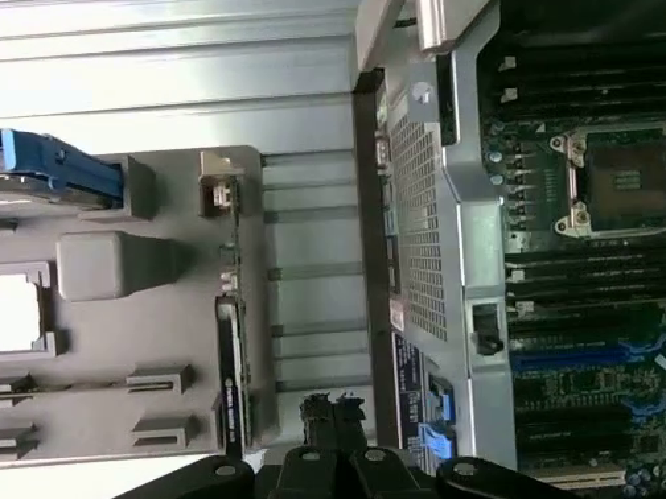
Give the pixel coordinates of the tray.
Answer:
[91, 225]

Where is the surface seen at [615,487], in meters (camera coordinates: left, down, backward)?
(-0.191, 0.162, -0.356)

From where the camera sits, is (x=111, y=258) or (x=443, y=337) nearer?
(x=111, y=258)

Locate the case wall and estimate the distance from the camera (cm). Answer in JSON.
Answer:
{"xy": [423, 205], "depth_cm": 25.1}

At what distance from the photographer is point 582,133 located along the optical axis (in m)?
0.36

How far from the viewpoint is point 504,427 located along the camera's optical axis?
0.660 ft

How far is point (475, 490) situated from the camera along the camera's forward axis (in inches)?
3.80

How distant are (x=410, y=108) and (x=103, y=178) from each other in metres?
0.17

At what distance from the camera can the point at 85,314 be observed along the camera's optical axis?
346 mm

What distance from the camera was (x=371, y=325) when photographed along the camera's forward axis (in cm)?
35.2

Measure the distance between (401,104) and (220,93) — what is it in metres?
0.14

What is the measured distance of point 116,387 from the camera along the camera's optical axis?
1.077 ft

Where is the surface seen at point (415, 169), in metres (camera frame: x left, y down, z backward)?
(-0.041, -0.039, -0.261)

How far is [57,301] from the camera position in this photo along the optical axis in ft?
1.13

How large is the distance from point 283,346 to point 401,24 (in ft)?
0.71

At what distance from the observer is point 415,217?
0.27 meters

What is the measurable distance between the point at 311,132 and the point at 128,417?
23.4 cm

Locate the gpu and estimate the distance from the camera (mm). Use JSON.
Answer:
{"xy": [225, 384], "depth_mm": 281}

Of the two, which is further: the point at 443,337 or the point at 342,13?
the point at 342,13
